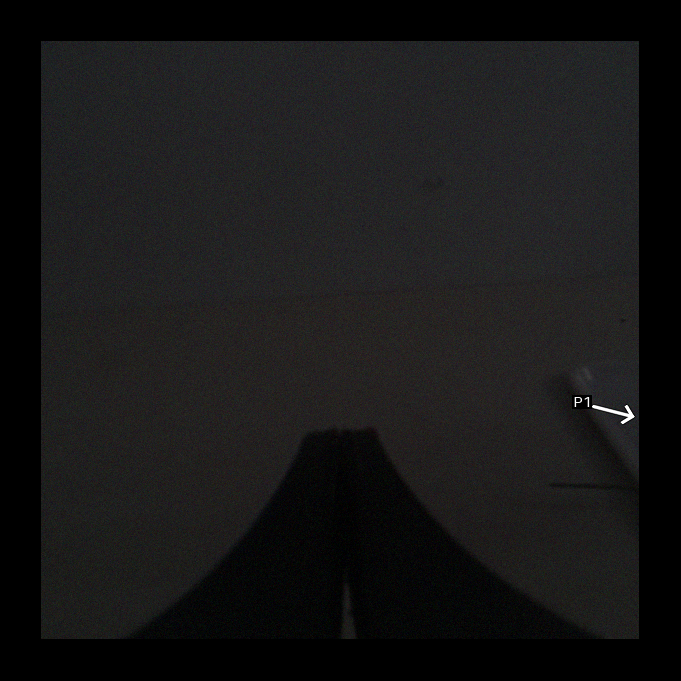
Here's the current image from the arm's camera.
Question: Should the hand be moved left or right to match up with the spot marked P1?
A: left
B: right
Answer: B

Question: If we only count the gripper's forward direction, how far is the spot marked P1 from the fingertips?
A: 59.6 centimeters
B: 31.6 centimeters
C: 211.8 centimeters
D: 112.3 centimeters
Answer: B

